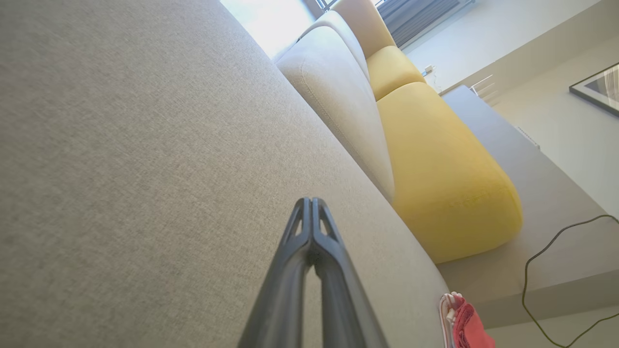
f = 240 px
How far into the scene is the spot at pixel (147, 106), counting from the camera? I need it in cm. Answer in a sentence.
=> The camera is separated from the spot at pixel (147, 106) by 16.6 centimetres.
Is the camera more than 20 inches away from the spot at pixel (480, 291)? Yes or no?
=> yes
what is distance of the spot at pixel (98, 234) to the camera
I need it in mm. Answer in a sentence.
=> Along the camera's viewing axis, the spot at pixel (98, 234) is 118 millimetres out.
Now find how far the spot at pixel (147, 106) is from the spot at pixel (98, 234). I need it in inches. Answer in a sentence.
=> As the crow flies, the spot at pixel (98, 234) to the spot at pixel (147, 106) is 3.7 inches.
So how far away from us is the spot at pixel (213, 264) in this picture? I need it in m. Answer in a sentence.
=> In camera coordinates, the spot at pixel (213, 264) has a depth of 0.158 metres.
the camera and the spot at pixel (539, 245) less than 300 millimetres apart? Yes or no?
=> no
